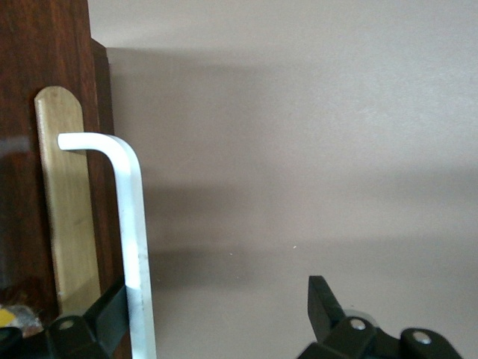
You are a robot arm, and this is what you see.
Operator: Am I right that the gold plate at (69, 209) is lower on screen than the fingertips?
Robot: No.
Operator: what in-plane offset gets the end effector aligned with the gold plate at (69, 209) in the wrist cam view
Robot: Slide 7.3 centimetres left and 5.1 centimetres up.
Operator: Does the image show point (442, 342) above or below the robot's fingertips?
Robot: Point (442, 342) appears below the robot's fingertips in the image.
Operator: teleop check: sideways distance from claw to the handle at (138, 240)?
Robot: 3.6 centimetres left or so.
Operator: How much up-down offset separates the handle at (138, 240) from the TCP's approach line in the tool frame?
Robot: 3.9 centimetres up.
